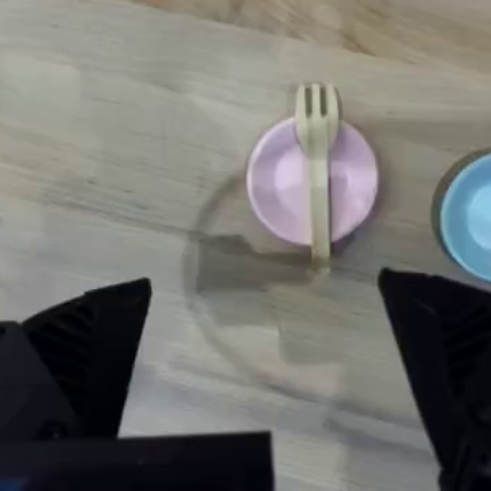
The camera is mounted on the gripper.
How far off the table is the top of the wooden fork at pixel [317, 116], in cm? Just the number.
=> 1.6
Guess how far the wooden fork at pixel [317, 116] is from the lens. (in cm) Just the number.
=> 29.5
